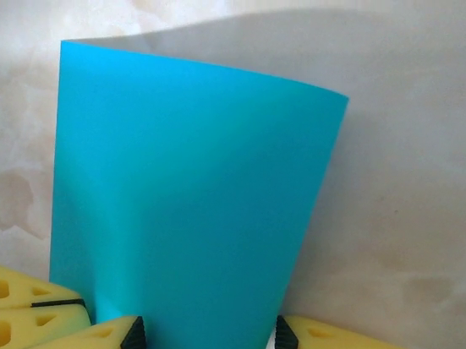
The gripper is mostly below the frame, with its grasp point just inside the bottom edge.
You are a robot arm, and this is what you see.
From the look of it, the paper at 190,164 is 9 centimeters from the camera.
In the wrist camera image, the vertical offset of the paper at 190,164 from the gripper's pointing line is 4 centimeters up.
